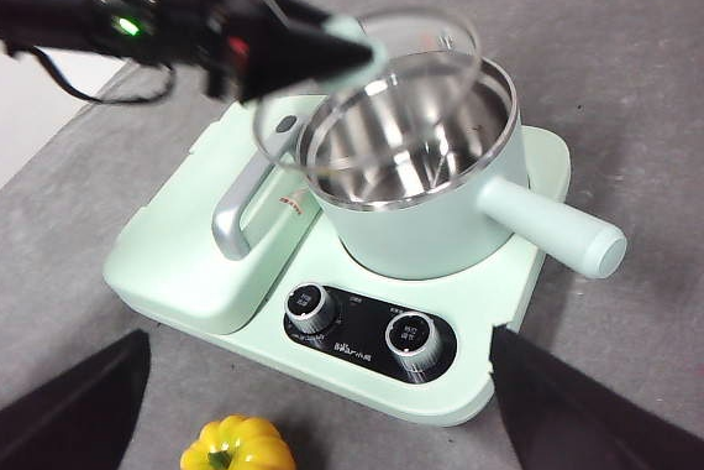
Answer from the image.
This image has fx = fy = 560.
From the camera's view, if a tape measure were pulled out from the gripper to reach the yellow pumpkin located at (238, 466), which way would it extend, left or right?
left
If the yellow pumpkin located at (238, 466) were pushed sideways toward the image's middle, would it go left or right?
right
Suppose the picture were reflected as in a mirror. Where would the knob located at (411, 334) sit relative to the gripper, right or left?
left
